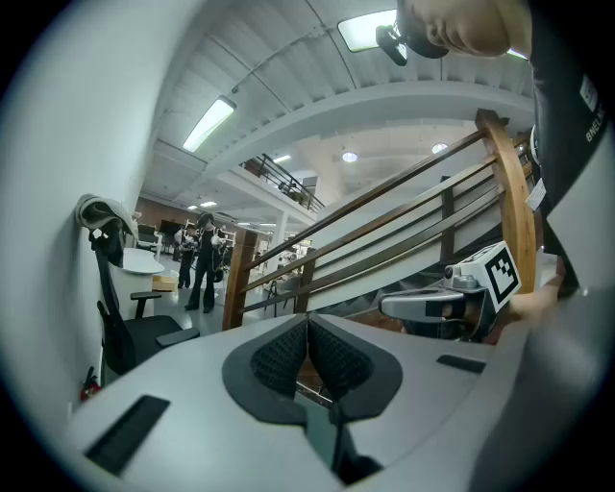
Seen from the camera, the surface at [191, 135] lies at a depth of 4 feet.
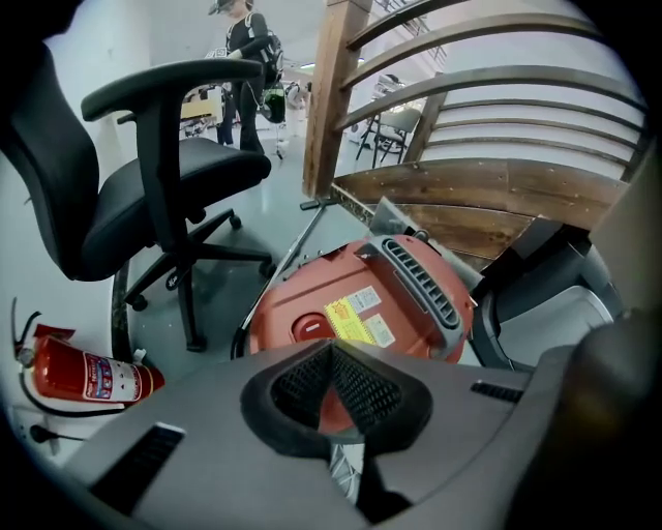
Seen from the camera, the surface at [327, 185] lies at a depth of 3 feet.
